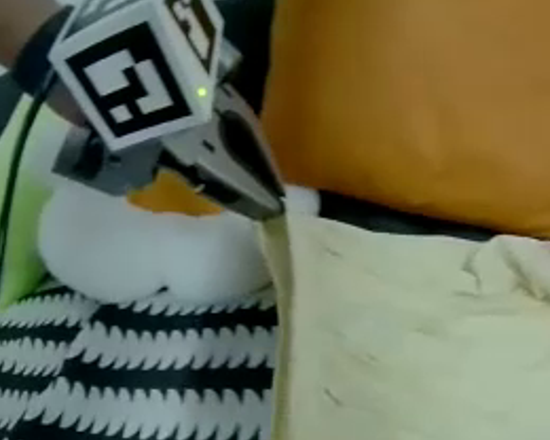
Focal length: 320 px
[request] Give me the depth of point x=102, y=197. Report lengths in meters. Digits only.
[reply] 0.338
[request] How do the orange cushions located at x=457, y=70 and point x=153, y=411 compare, which is closer to the camera?
[reply] point x=153, y=411
[request] Depth to point x=343, y=72, please. Report lengths in meters. Digits only.
[reply] 0.343
[request] Find the depth of point x=212, y=214. Report lengths in meters. Digits only.
[reply] 0.368
[request] Next, the distance between point x=127, y=138 and the orange cushions located at x=457, y=70. Report lengths in meters. Digits only.
[reply] 0.318
[request] How far into the scene is point x=447, y=314, counting from the camera, in meters? Digits only.
[reply] 0.270
